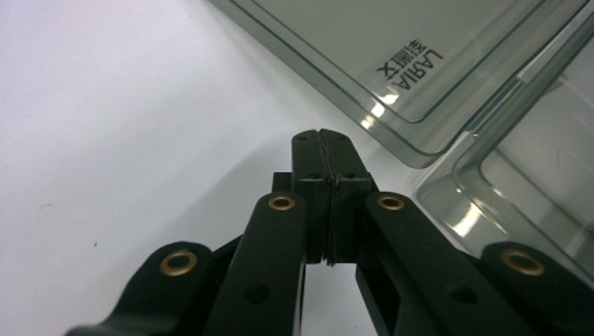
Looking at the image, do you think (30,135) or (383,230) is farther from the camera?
(30,135)

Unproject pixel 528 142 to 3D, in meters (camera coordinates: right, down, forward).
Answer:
(0.102, -0.012, 0.133)

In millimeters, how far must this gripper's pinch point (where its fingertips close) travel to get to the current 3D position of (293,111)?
35

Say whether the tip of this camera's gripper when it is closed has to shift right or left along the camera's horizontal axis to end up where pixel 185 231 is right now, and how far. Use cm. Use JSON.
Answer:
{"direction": "left", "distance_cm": 5.1}

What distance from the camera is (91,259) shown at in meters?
0.105

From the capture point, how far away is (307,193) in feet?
0.279

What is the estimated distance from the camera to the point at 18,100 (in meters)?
0.117

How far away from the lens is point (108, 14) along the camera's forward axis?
13.3cm

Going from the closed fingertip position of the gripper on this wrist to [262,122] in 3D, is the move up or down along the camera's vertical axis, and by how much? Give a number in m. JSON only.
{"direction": "up", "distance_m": 0.021}

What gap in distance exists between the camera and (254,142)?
0.125 meters

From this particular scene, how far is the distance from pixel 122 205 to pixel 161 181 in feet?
0.052

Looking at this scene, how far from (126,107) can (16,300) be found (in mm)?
75

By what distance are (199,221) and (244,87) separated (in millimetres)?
59

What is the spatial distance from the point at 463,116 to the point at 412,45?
0.042 meters

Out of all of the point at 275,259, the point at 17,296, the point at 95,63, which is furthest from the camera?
the point at 95,63

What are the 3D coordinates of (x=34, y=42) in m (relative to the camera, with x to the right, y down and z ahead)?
(-0.108, -0.052, 0.125)

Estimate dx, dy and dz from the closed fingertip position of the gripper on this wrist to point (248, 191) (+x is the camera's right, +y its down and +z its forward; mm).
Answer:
(-29, 7, 7)

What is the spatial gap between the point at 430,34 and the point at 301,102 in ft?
0.256

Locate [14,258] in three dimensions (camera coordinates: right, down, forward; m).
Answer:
(-0.095, 0.030, 0.102)

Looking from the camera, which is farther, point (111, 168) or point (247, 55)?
point (247, 55)

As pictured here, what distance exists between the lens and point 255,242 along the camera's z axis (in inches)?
2.51

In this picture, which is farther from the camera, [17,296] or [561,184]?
[561,184]

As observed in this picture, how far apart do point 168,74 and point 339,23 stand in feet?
0.273

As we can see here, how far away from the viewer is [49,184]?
11.0cm

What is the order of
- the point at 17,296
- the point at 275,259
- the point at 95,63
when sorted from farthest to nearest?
the point at 95,63 → the point at 17,296 → the point at 275,259

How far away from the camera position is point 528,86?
0.102 metres

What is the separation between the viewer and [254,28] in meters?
0.136
